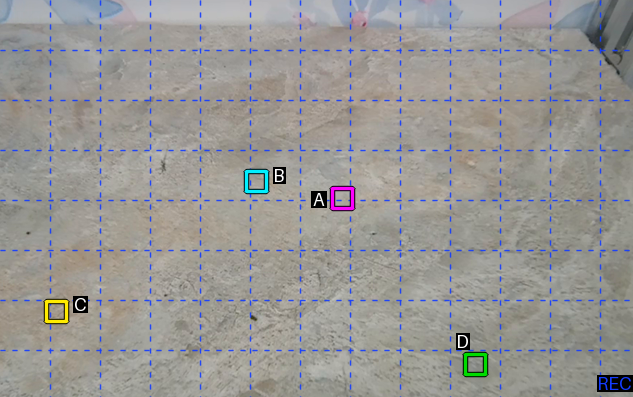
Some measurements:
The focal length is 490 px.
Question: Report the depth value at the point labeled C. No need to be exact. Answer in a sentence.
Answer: I'd estimate 206 mm.

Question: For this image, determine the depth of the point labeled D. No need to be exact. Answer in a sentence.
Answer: I'd estimate 199 mm.

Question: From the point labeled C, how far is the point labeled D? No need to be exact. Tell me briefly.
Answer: Best guess: 181 mm.

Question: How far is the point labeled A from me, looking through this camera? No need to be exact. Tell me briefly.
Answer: 264 mm or so.

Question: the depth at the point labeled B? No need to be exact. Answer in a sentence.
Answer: I'd estimate 271 mm.

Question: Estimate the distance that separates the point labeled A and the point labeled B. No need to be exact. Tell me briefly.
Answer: Looks like 48 mm.

